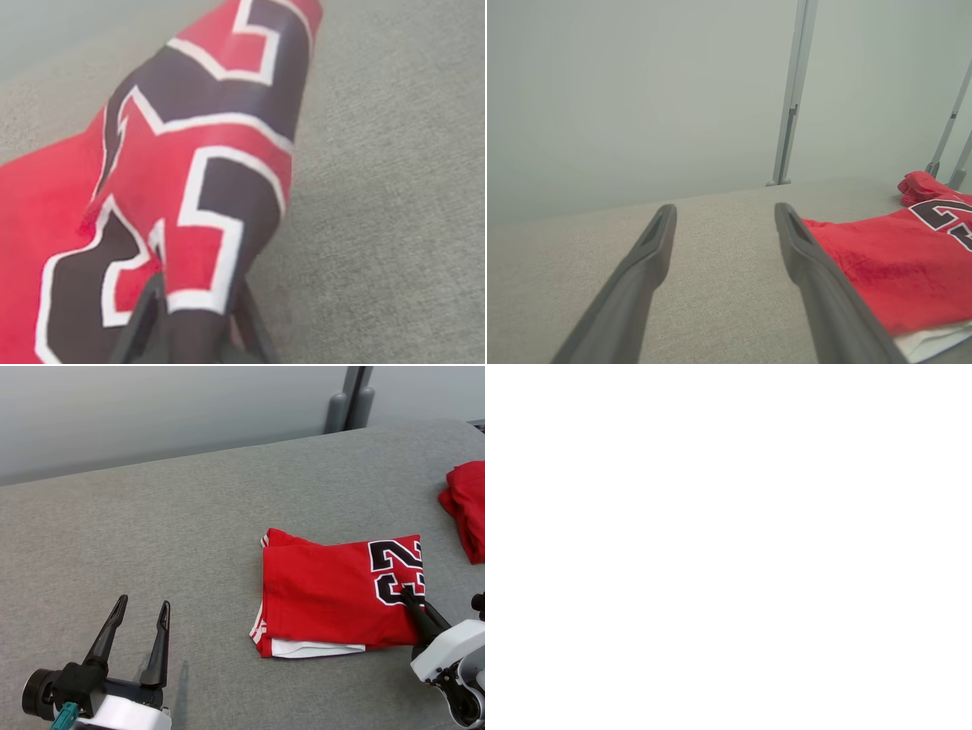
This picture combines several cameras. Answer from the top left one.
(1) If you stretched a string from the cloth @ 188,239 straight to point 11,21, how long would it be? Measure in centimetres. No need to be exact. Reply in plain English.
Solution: That's roughly 70 centimeters.
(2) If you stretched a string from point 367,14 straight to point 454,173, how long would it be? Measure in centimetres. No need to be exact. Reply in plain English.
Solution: That's roughly 11 centimeters.
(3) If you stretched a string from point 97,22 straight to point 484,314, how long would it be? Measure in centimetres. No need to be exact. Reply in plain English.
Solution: That's roughly 65 centimeters.
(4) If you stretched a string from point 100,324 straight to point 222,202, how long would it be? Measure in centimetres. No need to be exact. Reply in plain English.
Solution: That's roughly 4 centimeters.
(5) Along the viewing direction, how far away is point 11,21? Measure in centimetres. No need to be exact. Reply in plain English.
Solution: Its depth is about 68 centimeters.
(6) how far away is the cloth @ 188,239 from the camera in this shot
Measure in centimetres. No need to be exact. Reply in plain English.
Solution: I'd say 8 centimeters.
